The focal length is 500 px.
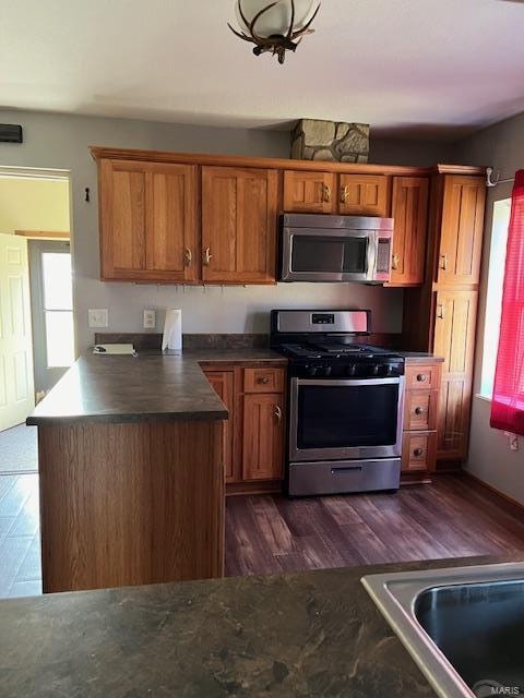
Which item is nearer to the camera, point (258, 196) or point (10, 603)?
point (10, 603)

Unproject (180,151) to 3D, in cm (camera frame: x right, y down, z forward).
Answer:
(-56, -136, 343)

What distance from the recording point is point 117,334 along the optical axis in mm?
3514

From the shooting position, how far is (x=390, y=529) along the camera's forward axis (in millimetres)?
2869

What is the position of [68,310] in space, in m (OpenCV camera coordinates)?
(-2.08, -0.42, 5.37)

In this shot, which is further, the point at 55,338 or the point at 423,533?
the point at 55,338

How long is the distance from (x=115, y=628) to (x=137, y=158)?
293 centimetres

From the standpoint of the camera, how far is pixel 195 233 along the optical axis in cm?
324

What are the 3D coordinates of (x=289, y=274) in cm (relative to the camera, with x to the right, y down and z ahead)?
(18, -49, 329)

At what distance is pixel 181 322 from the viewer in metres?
3.57

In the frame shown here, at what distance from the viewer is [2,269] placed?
4445 mm

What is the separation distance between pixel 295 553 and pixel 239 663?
2.06 metres

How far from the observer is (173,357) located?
3.21m

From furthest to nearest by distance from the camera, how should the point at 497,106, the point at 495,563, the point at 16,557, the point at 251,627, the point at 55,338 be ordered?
the point at 55,338
the point at 497,106
the point at 16,557
the point at 495,563
the point at 251,627

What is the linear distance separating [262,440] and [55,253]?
3.36 metres

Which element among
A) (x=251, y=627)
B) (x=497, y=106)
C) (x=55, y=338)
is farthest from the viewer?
(x=55, y=338)

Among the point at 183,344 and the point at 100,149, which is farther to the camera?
the point at 183,344

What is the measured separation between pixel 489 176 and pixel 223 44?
207 centimetres

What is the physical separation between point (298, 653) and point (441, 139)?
389 centimetres

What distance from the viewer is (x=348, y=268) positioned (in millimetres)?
3400

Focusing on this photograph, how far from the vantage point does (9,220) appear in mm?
4895

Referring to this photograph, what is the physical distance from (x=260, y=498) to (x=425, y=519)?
102 centimetres

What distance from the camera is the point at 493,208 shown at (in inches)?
134
